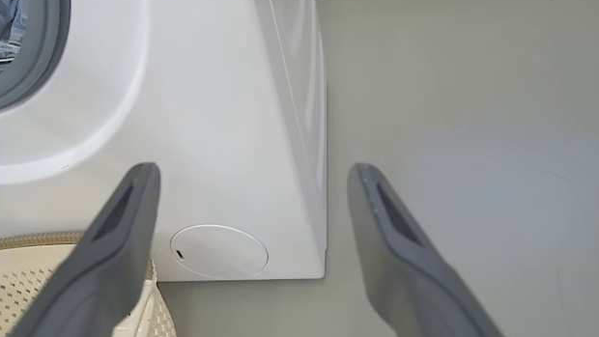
> how much farther is point column 471, row 10 compared to point column 30, row 114
In cm, please. Digits only.
47.7
> How far apart are point column 354, row 86 and point column 30, row 114 in real space, point to point in cm? Digits only.
50.8
> Could you estimate how far point column 93, row 41 is from the camera in cm? Digits only.
34.4
> farther from camera: point column 354, row 86 or point column 88, row 45?
point column 354, row 86
